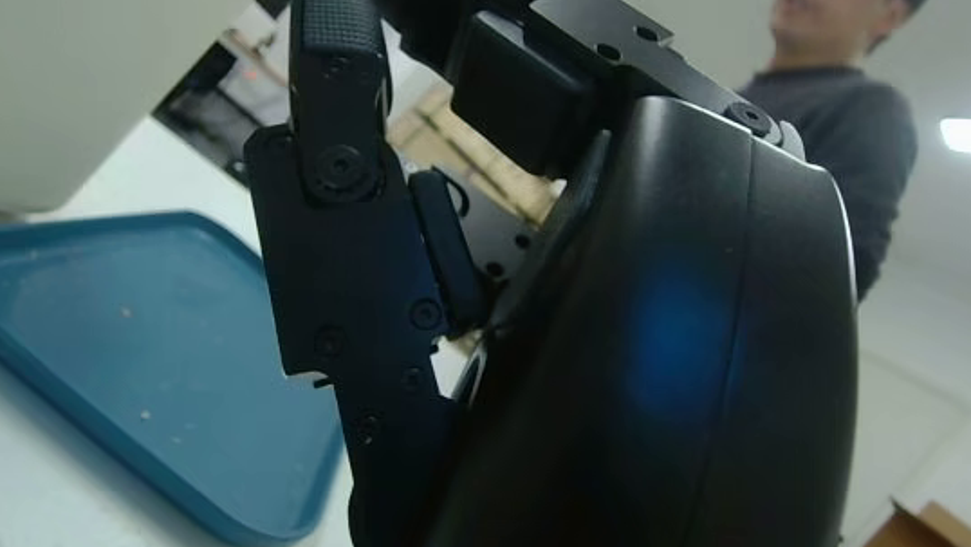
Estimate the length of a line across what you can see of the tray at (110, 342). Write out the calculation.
Physical size ≈ 18.2 cm
Opposite edges: (26, 224), (333, 478)
Size in pixels = sqrt((333 - 26)^2 + (478 - 224)^2) = 398 px
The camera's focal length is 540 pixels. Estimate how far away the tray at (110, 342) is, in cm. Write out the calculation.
Depth = focal length * physical size / size in pixels = 540 * 18.2 / 398 = 24.7 cm
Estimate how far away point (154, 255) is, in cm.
31.7
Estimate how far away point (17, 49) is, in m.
0.21
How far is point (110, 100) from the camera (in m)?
0.26
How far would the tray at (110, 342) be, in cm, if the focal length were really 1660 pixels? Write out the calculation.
Depth = focal length * physical size / size in pixels = 1660 * 18.2 / 398 = 75.9 cm
